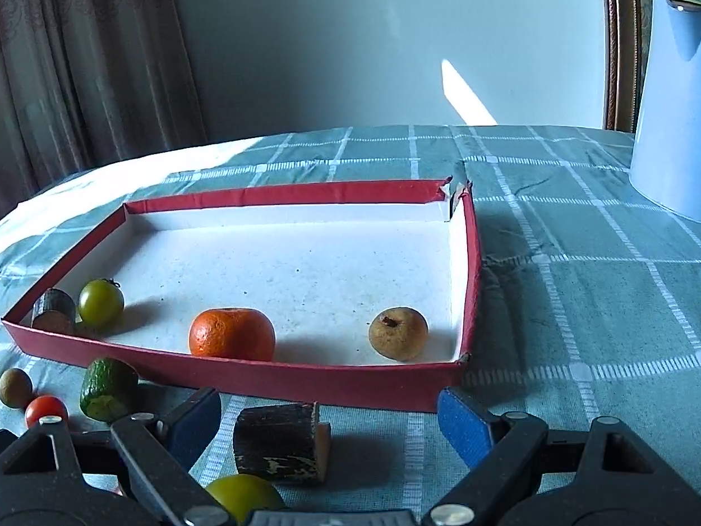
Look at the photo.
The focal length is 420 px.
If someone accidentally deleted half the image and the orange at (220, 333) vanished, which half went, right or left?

left

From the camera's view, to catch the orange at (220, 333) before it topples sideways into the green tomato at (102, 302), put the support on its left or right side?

left

